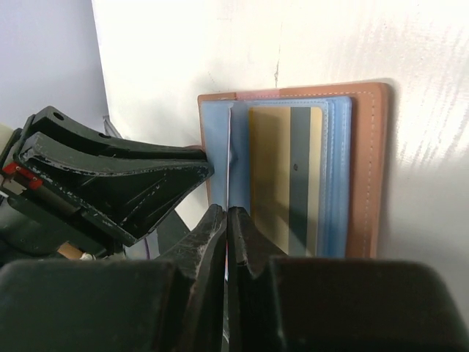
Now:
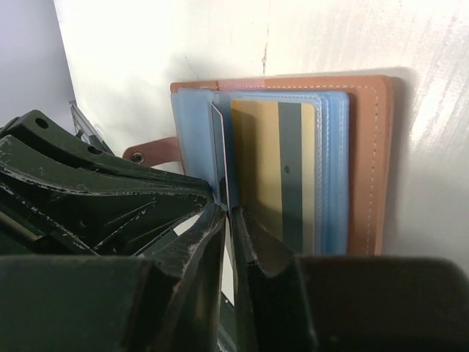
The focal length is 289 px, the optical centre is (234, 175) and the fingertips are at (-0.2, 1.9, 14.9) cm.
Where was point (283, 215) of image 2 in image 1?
[290, 211]
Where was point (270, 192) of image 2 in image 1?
[279, 189]
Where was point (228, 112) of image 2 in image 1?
[245, 118]
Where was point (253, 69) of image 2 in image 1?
[266, 82]
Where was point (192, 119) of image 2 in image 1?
[214, 125]
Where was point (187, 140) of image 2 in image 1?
[210, 142]
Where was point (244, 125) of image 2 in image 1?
[259, 128]
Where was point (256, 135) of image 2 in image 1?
[270, 135]
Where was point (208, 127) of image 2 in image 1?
[227, 131]
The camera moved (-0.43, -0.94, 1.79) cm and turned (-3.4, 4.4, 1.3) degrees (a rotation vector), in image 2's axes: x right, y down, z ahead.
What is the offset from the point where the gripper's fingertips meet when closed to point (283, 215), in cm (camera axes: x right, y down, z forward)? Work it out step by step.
Same point in image 1: (290, 211)
Lens distortion: small
With the camera's turn undone = (290, 211) rotated by (3.4, -4.4, -1.3) degrees = (268, 192)
Disparity in y = 192 - 215 = -23 px
Pixels from centre = 192 - 175 = 17 px
Depth = (focal length * move down - pixels from centre * move ahead) / disparity = (289 * (-0.94) - 17 * 1.79) / (-23) = (-271.66 - 30.43) / (-23) = -302.09 / (-23) = 13.1 cm
Right of the camera = (x - centre x) * depth / focal length = (283 - 234) * 13.1 / 289 = 2.2 cm
Down from the camera = (y - centre y) * depth / focal length = (215 - 175) * 13.1 / 289 = 1.8 cm
From the fingertips = (right, down, depth) - fingertips = (2.2, 1.8, 13.1) - (-0.2, 1.9, 14.9) = (2.4, -0.1, -1.8) cm
Would closing now pinch that exact spot? maybe
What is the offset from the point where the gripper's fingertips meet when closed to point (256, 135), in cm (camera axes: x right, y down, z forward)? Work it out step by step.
Same point in image 1: (270, 135)
Lens distortion: too large to triangulate
Estimated depth: about 13.6 cm
Right of the camera = (x - centre x) * depth / focal length = (256 - 234) * 13.6 / 289 = 1.0 cm
Down from the camera = (y - centre y) * depth / focal length = (135 - 175) * 13.6 / 289 = -1.9 cm
From the fingertips = (right, down, depth) - fingertips = (1.0, -1.9, 13.6) - (-0.2, 1.9, 14.9) = (1.2, -3.8, -1.3) cm
Would closing now pinch that exact spot? no
